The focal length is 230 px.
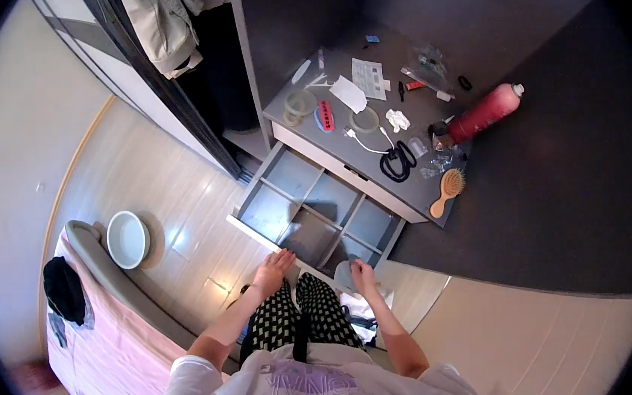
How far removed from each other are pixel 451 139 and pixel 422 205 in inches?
7.23

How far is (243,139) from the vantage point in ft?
3.125

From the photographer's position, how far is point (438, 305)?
47.96 inches

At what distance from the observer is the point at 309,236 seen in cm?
71.2

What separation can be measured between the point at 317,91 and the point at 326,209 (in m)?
0.369

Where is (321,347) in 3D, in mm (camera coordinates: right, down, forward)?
(13, 357, 469)

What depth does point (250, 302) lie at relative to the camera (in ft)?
1.597

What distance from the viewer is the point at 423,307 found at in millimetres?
1361

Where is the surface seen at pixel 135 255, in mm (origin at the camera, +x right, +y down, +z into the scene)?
(-1205, 391, 1170)

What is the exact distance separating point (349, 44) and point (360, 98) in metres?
0.186

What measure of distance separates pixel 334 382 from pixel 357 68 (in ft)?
2.109

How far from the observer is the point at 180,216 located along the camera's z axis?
4.352 feet

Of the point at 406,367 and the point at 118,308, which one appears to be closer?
the point at 406,367

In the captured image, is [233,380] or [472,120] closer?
[233,380]

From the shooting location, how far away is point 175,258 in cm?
130.7

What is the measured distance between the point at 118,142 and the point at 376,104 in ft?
6.089

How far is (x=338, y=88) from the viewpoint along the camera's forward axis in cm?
49.4

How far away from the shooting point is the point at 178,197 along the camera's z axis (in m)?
1.342

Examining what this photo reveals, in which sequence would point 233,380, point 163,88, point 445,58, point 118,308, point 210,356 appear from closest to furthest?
point 233,380
point 210,356
point 163,88
point 445,58
point 118,308

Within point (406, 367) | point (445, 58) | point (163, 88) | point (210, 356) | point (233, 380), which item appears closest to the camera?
point (233, 380)

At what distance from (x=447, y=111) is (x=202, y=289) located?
5.134 ft

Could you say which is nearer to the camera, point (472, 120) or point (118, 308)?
point (472, 120)

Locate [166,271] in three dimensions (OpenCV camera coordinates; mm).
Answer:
(-1011, 503, 1287)
